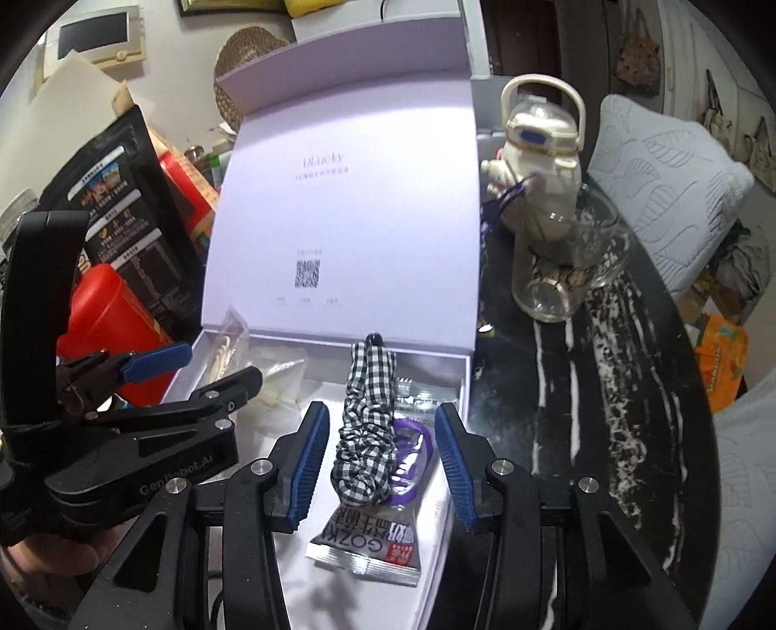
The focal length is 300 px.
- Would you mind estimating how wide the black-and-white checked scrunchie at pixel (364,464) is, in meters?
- ~0.026 meters
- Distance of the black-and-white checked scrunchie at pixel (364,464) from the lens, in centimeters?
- ~13.5 centimeters
